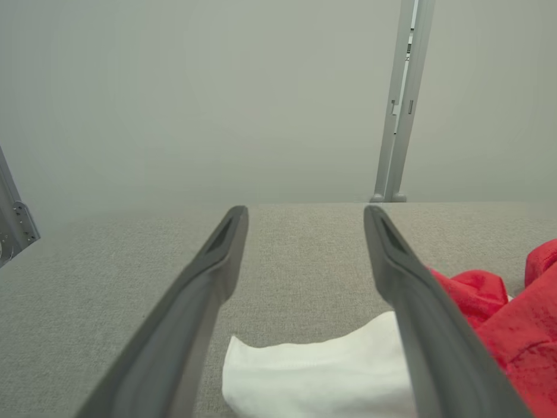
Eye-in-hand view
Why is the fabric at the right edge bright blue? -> It's red, not blue.
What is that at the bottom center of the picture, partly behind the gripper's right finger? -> It's a piece of white cloth.
Need depth of the point near (320, 369) from the camera. (in cm) Roughly is fine. Use a full sentence. -> The distance from the camera to the point near (320, 369) is 17 centimetres.
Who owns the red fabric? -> I can't tell from the photo who owns it.
